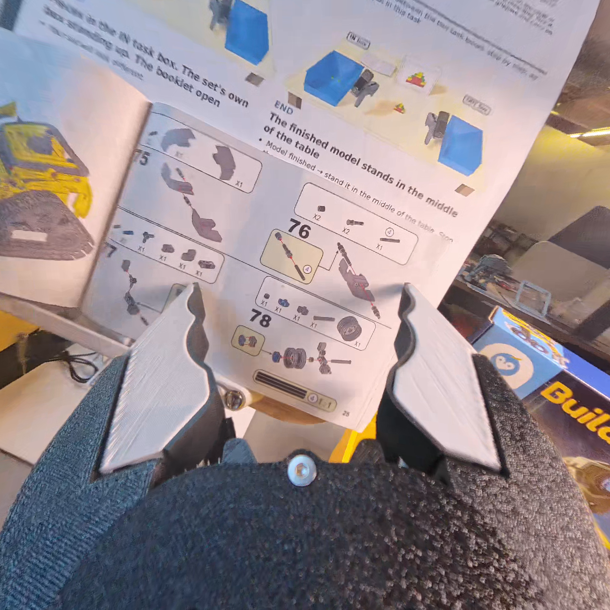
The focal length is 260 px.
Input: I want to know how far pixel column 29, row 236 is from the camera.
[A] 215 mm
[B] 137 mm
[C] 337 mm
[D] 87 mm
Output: [B] 137 mm
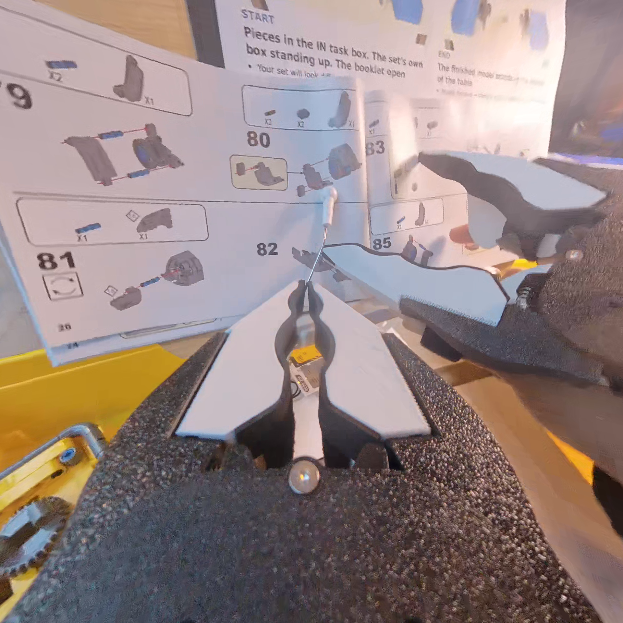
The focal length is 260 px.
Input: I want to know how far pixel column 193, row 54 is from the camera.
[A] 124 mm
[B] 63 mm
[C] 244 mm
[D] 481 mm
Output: [A] 124 mm
